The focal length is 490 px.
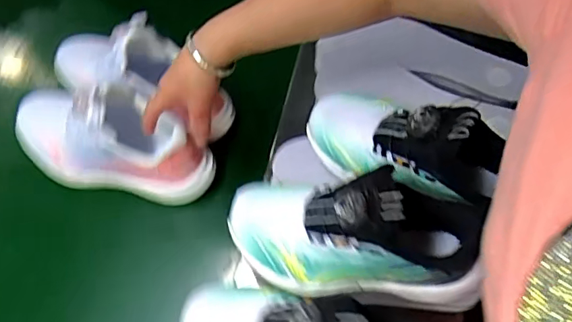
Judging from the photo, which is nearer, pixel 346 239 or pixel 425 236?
pixel 346 239

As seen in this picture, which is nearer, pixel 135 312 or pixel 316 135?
pixel 316 135

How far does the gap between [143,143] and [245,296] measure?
0.892 feet

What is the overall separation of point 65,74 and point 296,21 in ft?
1.26

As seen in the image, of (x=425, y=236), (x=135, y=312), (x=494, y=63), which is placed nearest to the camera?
(x=425, y=236)

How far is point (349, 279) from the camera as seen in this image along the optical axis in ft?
1.38

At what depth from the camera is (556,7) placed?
10.16 inches

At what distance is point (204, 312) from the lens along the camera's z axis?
0.42 m

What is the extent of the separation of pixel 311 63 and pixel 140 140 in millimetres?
243

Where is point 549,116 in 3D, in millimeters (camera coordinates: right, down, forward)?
(131, -22, 243)

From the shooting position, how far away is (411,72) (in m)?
0.56

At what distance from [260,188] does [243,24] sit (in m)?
0.15

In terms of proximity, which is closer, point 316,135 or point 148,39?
point 316,135

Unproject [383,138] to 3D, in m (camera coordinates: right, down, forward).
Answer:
(0.085, -0.019, 0.426)

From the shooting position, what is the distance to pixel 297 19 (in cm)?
44.2

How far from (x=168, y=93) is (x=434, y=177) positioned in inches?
10.70

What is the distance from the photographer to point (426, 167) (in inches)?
15.43

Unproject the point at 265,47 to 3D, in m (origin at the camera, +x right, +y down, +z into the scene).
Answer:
(-0.019, -0.107, 0.464)

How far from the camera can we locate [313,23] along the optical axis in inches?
17.50

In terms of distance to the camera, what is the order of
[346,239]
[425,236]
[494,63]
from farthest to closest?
1. [494,63]
2. [425,236]
3. [346,239]

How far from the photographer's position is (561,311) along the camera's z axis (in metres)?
0.22

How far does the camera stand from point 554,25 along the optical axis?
0.26 metres

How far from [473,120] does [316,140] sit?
16.0cm
